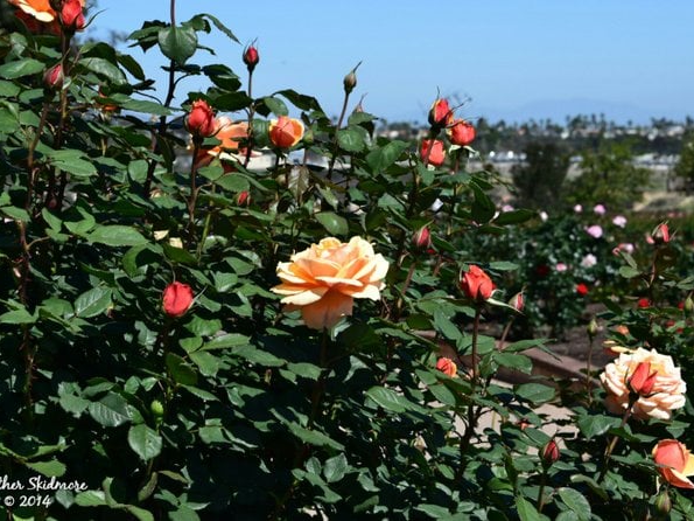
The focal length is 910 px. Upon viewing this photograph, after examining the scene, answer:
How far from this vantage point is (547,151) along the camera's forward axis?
16509 mm

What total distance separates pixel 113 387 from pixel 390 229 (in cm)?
66

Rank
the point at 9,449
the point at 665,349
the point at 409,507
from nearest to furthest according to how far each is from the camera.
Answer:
1. the point at 9,449
2. the point at 409,507
3. the point at 665,349

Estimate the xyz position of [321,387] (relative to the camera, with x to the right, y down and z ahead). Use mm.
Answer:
(-39, 194, 1394)

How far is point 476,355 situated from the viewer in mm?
1568

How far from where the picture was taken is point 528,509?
141 cm

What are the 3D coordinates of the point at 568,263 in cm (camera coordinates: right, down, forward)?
(164, 2, 672)

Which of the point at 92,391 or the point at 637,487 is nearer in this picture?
the point at 92,391

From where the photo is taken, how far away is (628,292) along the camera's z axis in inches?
278

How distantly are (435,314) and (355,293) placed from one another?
22 cm

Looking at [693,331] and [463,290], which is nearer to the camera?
[463,290]

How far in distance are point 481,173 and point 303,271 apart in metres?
0.62

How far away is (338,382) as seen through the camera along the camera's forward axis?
1.41 meters

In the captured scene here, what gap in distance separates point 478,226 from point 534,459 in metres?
0.46

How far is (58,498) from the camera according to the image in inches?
50.9

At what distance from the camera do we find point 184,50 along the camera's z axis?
61.6 inches

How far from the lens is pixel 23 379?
134 cm

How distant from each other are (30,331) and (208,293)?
0.87 ft

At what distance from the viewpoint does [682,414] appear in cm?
199

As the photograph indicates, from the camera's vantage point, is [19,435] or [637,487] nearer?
[19,435]

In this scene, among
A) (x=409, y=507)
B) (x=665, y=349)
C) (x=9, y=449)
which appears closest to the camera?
(x=9, y=449)

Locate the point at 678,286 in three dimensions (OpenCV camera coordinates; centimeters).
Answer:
(74, 6, 202)

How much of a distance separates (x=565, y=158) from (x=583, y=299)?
35.6ft
